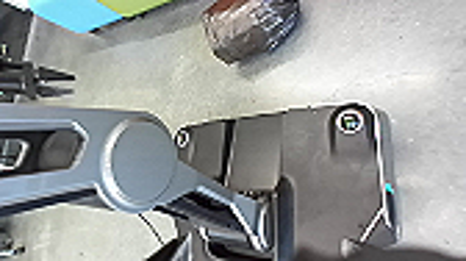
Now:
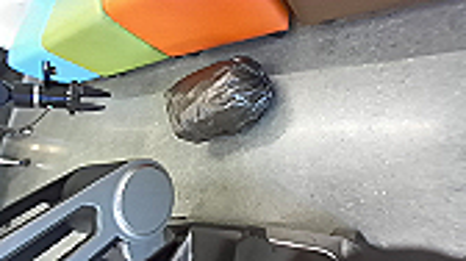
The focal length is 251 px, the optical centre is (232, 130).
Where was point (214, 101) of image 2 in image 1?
[251, 15]
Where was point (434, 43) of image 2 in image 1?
out of view
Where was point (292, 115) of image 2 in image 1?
[317, 30]
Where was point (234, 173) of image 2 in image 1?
[262, 88]
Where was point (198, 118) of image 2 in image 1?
[234, 34]
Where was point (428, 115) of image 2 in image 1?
[437, 16]
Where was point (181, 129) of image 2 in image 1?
[218, 45]
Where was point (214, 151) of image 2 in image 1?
[243, 73]
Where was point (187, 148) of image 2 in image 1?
[216, 74]
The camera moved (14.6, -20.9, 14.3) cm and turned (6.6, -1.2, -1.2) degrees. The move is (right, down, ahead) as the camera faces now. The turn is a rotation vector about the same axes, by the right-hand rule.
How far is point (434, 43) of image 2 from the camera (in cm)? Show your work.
Same point in image 1: out of view, so can't triangulate
Depth by eye ≈ 67.5 cm
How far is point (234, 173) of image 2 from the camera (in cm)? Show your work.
Same point in image 1: (262, 88)
Lens distortion: small
Corrected for the turn = (262, 88) rotated by (-6.6, 1.2, 1.2) degrees = (268, 118)
Shift in y = 118 - 173 = -55 px
Pixels from centre = 118 - 130 = -12 px
Depth = (focal length * move down - pixels from centre * move ahead) / shift = (251 * (-20.9) - (-12) * 14.3) / (-55) = (-5245.9 - (-171.6)) / (-55) = -5074.3 / (-55) = 92.3 cm
